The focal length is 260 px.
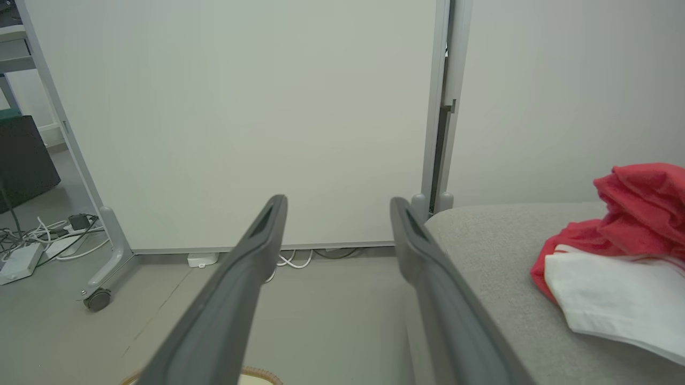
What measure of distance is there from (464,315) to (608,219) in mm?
291

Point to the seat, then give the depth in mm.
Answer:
(497,251), 345 mm

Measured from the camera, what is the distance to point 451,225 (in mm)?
432

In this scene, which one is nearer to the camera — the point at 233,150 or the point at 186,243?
the point at 233,150

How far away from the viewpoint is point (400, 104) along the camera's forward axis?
2.134 ft

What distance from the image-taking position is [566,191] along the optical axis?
0.741 metres

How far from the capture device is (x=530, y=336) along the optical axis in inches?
9.35

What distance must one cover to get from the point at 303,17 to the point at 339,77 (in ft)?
0.487

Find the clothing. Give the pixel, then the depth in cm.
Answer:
[616,267], 20.9 cm

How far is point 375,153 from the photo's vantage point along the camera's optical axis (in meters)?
0.705

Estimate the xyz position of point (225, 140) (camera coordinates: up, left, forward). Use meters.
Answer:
(0.132, 0.306, 0.695)

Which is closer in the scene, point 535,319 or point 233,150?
point 535,319

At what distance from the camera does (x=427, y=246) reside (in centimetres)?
7.9

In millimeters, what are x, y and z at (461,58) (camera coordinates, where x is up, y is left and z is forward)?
(311, -285, 603)

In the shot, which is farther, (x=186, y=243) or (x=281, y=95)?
(x=186, y=243)

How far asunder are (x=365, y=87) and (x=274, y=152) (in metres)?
0.288

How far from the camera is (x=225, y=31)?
585 mm

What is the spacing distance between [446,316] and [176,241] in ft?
3.170

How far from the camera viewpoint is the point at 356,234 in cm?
81.9
